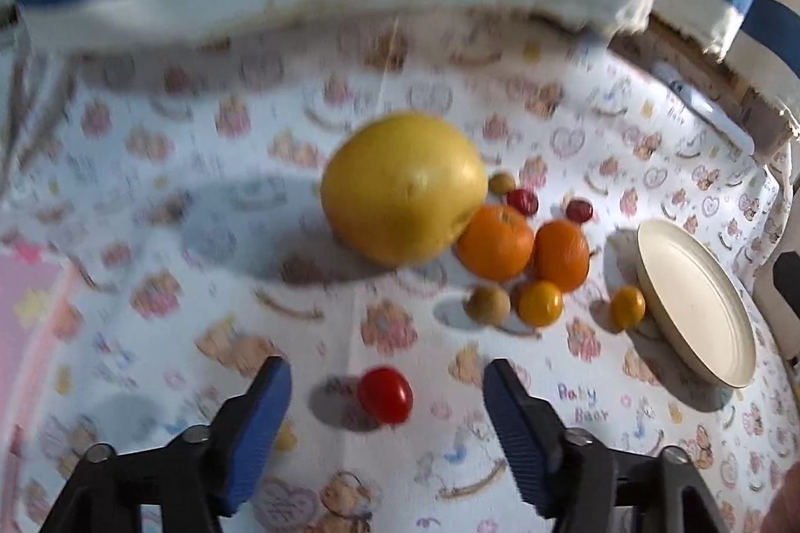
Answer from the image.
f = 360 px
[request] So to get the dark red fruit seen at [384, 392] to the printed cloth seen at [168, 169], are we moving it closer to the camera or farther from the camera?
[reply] Farther
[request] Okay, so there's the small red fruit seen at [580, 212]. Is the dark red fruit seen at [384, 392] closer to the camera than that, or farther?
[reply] Closer
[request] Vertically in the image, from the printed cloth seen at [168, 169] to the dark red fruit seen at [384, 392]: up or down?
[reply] Down
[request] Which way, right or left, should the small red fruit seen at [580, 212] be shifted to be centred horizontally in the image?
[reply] Left
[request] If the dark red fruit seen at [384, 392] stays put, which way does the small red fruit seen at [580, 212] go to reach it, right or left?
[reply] Left
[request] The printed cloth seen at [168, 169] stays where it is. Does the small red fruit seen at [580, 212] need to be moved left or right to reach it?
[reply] Left
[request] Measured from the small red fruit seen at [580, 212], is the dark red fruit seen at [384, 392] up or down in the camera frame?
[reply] Down
